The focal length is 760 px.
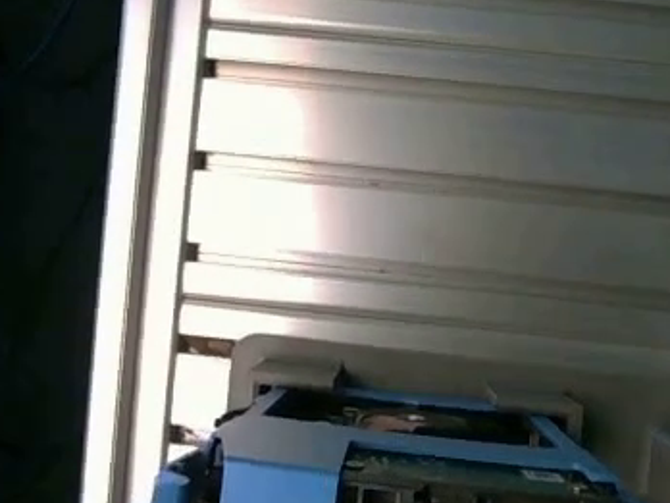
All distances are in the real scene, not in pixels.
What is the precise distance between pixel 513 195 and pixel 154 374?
6.82 inches

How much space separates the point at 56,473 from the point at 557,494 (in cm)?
115.1

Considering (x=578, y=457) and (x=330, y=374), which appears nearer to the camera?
(x=578, y=457)

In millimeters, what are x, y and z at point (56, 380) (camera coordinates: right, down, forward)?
(-425, 198, 1177)

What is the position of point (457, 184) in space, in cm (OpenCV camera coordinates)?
(5.3, -2.9, 32.6)

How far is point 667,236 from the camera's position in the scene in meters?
0.32

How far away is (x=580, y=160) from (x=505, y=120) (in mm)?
36

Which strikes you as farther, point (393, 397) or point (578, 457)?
point (393, 397)

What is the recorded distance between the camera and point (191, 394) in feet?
1.09

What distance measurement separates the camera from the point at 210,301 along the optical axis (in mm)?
336

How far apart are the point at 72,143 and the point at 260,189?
0.93 meters

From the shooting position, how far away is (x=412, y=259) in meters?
0.33

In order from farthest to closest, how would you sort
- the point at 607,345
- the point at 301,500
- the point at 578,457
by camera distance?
the point at 607,345
the point at 578,457
the point at 301,500

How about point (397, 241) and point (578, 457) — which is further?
point (397, 241)

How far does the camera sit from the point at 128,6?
338 millimetres

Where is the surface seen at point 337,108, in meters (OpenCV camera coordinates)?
(0.002, -0.061, 0.331)

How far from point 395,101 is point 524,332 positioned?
113 millimetres

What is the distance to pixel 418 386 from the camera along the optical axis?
12.67 inches

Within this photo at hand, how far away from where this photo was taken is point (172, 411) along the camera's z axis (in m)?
0.34

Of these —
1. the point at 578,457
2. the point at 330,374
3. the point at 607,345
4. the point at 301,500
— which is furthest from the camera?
the point at 607,345

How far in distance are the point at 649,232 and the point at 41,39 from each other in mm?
1091

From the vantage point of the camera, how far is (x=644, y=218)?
318 millimetres

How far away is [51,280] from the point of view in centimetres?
117.8
